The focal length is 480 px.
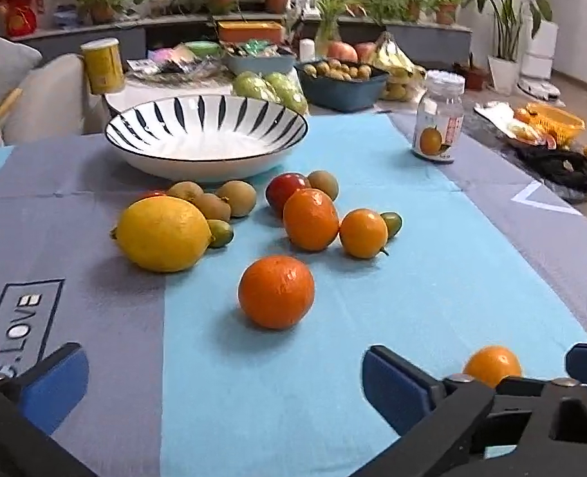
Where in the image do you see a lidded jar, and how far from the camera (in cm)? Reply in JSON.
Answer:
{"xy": [437, 126], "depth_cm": 45.3}

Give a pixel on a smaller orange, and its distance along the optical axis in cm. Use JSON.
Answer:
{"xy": [492, 365], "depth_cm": 20.5}

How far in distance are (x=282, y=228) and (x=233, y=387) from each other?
0.149 meters

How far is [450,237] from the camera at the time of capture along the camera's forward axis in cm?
34.7

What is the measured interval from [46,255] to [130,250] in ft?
0.227

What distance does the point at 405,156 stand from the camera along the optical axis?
477mm

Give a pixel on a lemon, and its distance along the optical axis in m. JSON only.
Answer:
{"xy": [164, 233], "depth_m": 0.269}

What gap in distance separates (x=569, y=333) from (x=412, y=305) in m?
0.106

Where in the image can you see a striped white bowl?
(158,158)

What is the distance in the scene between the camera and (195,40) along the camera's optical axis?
234.2 centimetres

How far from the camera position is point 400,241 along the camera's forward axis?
0.337 meters

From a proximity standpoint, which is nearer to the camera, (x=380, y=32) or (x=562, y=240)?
(x=562, y=240)

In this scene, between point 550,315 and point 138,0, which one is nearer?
point 550,315

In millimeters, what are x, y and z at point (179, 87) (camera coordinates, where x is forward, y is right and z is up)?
(1046, -253, 346)

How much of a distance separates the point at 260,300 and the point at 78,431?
109 mm

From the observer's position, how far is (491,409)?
0.091m

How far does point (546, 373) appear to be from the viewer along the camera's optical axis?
9.13 inches

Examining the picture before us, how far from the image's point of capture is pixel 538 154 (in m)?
1.028

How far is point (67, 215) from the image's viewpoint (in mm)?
333

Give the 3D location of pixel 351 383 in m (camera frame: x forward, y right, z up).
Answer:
(0.223, 0.029, -0.069)

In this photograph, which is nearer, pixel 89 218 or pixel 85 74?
pixel 89 218
